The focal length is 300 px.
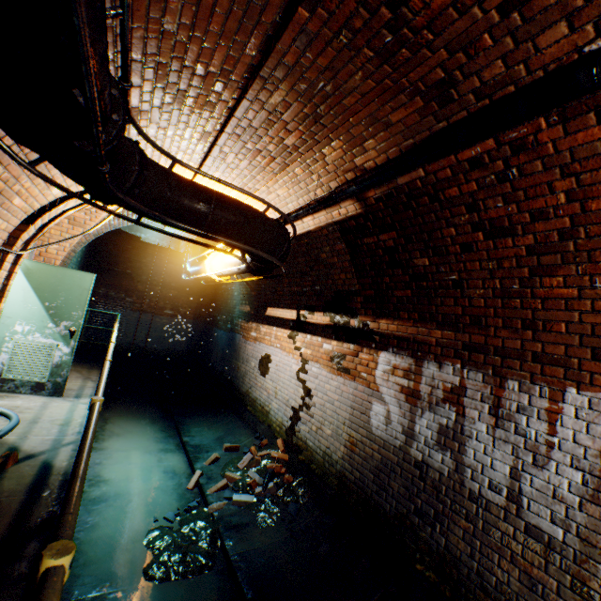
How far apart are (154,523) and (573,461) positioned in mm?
4684

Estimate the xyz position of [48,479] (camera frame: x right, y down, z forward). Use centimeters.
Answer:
(-244, 173, 291)

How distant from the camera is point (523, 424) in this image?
2.61 m

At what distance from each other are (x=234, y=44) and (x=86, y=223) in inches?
181

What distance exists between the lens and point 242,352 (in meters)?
8.52

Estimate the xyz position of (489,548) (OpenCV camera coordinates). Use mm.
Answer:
(1662, 2181, 2639)

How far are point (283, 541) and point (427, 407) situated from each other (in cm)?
255

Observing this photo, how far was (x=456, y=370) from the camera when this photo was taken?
125 inches

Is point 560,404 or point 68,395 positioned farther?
point 68,395

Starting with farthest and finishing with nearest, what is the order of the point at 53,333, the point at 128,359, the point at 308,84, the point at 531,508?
1. the point at 128,359
2. the point at 53,333
3. the point at 531,508
4. the point at 308,84

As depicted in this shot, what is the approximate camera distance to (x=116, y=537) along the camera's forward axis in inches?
143

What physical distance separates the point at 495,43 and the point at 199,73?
211 cm

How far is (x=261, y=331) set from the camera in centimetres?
767

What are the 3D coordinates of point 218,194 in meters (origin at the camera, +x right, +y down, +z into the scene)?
(-0.76, -0.98, 2.78)

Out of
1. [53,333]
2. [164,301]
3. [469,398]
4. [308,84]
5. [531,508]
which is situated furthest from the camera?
[164,301]

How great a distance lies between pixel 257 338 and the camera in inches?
307

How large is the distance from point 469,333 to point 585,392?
98 cm

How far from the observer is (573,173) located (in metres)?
2.06

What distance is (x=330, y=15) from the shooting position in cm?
177

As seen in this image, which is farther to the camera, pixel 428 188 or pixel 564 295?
pixel 428 188

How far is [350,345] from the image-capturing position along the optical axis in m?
4.62

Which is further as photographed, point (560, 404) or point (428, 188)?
point (428, 188)

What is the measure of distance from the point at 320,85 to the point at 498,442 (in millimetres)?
3401
